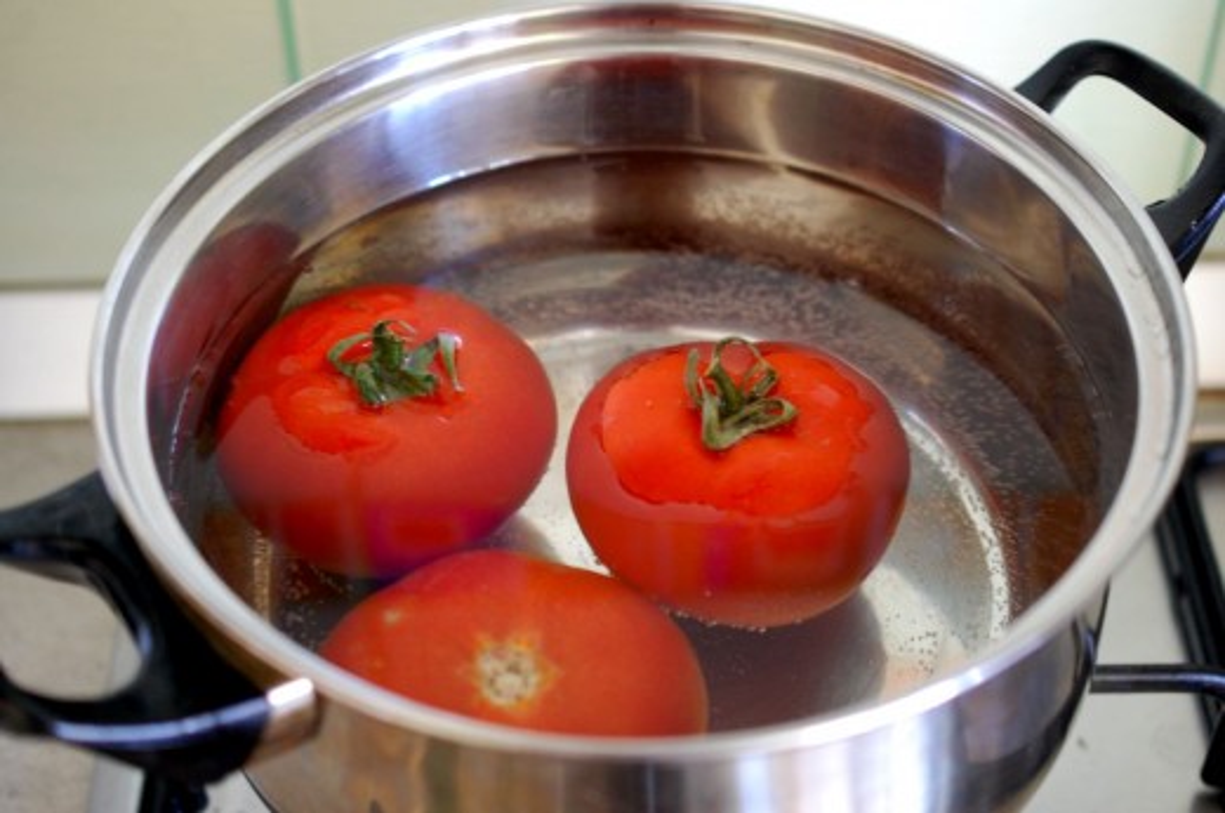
depth at the tomato calyx at (394,364) (centimetres): 54
depth at the submerged tomato at (524,646) (centimetres): 51
depth at the spot at (191,477) (centimetres): 56
depth at the spot at (926,401) (centimetres): 61
